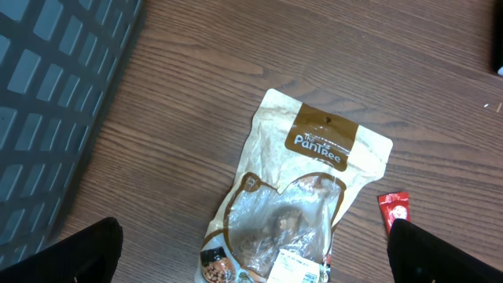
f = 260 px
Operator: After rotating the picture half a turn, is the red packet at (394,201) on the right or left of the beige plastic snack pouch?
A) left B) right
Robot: A
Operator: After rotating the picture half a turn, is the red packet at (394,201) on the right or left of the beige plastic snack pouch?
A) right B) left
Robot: B
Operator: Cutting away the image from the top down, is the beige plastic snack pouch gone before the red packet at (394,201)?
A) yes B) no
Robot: A
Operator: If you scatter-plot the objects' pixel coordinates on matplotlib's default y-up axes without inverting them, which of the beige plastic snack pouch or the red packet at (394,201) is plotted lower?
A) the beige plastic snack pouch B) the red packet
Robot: A
